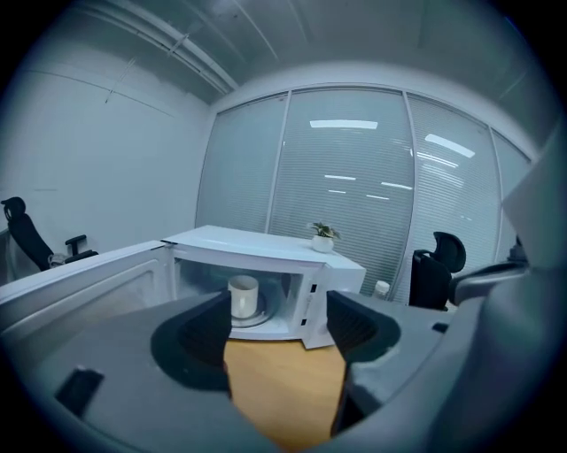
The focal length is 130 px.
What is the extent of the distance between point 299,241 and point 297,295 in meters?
0.196

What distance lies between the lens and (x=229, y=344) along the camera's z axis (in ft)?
0.851

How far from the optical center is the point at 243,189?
126.8 centimetres

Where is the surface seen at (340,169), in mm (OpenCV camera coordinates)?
(439, -432, 917)

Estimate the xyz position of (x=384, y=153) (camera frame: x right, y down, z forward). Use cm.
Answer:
(75.8, -54.7, 78.2)

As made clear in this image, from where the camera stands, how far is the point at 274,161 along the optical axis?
1.130 meters

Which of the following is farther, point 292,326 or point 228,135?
point 228,135

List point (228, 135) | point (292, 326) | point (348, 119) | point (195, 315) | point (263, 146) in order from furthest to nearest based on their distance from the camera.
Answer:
1. point (228, 135)
2. point (263, 146)
3. point (348, 119)
4. point (292, 326)
5. point (195, 315)

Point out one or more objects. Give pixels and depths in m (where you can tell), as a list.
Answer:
- round glass plate (254,321)
- cup (244,296): 0.297 m

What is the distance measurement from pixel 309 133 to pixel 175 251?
1240 millimetres

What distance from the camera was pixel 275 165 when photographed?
1.126 metres

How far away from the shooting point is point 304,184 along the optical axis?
1029mm

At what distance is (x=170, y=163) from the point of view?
124.9 centimetres

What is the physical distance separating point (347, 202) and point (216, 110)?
2.175 meters

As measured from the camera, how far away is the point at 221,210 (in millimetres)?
1392

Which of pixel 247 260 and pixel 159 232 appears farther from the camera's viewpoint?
pixel 159 232

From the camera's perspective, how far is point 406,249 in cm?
72.1

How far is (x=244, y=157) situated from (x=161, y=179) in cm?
103.7
